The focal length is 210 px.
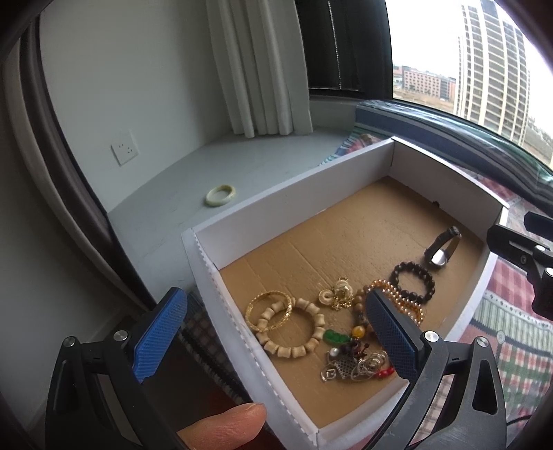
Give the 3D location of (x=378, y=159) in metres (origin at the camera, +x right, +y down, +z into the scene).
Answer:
(0.225, -0.153, 0.408)

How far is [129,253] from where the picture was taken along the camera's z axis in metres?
0.428

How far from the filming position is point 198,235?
0.285m

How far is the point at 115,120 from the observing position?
0.508 meters

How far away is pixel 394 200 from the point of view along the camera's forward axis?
399mm

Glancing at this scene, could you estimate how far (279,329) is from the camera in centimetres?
26.1

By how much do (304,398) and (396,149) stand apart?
1.647ft

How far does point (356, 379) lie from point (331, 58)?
3.235 feet

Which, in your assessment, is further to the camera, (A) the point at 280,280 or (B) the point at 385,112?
(B) the point at 385,112

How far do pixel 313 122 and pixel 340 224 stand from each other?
573 mm

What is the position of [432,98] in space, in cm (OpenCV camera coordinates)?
(57.7, -47.6, 50.5)

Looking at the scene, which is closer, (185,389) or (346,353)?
(346,353)

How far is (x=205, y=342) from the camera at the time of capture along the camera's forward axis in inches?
10.32

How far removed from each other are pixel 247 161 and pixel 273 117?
9.22 inches

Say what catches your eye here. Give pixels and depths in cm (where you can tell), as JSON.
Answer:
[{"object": "watch", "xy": [442, 251], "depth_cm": 28.2}, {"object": "dark bead bracelet", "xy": [411, 284]}, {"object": "white curtain", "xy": [259, 69], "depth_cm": 58.6}, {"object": "pale jade bangle", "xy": [221, 195]}, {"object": "wall socket", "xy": [125, 147], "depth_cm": 58.3}, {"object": "white box", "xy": [276, 194], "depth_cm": 32.2}]

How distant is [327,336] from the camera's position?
0.785 ft

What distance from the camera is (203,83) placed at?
68.2 centimetres

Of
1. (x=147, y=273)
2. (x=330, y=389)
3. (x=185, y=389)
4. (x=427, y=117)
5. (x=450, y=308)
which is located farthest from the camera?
(x=185, y=389)
